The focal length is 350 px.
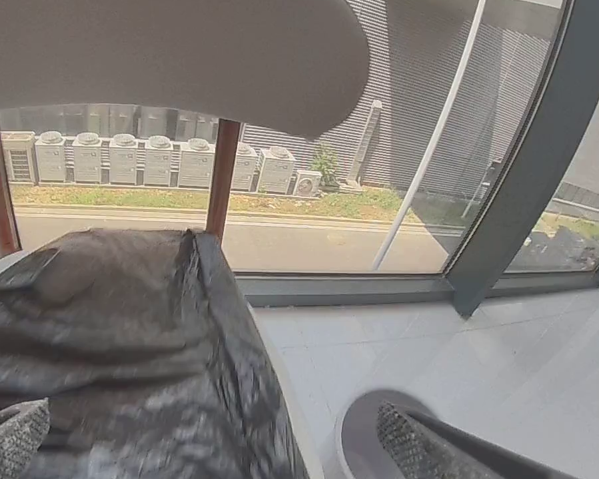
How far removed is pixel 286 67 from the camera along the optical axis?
0.275 metres

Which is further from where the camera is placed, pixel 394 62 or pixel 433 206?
pixel 433 206

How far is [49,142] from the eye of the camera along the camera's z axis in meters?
0.575

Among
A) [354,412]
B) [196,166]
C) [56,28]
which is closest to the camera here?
[56,28]

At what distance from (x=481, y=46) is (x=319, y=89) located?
764 mm

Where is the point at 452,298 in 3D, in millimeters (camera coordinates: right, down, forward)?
(564, 210, 1262)

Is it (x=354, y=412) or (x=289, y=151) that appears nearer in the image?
(x=354, y=412)

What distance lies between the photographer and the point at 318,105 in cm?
30.5

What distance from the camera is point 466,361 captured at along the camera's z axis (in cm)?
105.1

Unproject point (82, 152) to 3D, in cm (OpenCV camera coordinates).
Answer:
(-44.2, -18.8, 61.5)

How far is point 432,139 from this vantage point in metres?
0.912

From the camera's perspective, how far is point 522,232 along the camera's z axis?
1033 mm

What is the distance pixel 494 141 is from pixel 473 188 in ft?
0.524

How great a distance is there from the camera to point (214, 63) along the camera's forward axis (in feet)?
0.856

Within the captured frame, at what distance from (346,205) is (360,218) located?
0.073 m

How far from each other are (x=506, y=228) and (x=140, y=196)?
3.542 feet

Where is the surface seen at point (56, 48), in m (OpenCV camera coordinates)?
(-0.182, -0.157, 0.207)

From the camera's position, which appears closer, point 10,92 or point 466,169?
point 10,92

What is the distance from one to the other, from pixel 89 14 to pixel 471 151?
1.030 m

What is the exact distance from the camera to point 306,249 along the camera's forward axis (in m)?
0.996

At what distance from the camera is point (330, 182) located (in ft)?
2.911

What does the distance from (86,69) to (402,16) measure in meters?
0.693

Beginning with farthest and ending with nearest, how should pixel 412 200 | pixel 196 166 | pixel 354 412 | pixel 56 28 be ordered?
1. pixel 412 200
2. pixel 196 166
3. pixel 354 412
4. pixel 56 28
